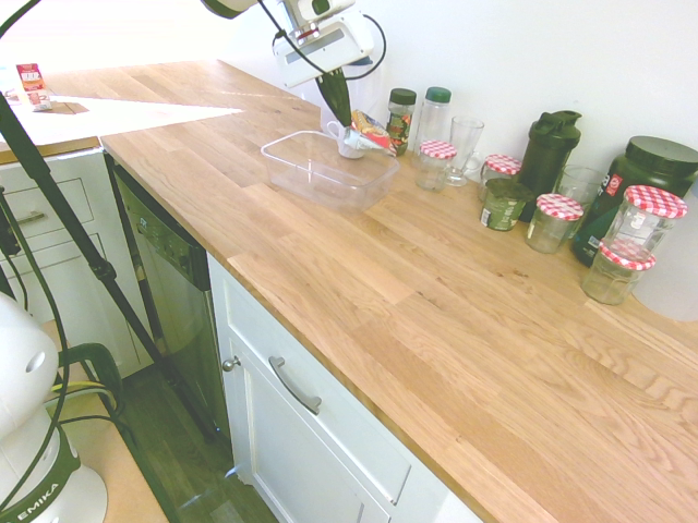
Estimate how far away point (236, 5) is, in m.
0.648
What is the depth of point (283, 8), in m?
0.711
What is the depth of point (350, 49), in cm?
70.2
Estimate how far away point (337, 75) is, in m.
0.750
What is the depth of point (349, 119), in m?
0.793
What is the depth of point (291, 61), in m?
0.782
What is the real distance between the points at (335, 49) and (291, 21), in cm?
8.4
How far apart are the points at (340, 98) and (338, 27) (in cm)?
11.4
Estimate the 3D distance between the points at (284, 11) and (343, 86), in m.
0.151
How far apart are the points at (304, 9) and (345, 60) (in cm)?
9.8
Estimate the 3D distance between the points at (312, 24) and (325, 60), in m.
0.058
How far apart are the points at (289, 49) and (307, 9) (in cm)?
9.7
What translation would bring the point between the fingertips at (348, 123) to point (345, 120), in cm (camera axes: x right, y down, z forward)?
-0.6, -0.2, -1.4
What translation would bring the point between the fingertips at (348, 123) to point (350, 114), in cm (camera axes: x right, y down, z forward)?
0.4, -1.3, -1.0
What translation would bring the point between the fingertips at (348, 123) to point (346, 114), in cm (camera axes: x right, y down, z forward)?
-0.4, -0.9, -2.0
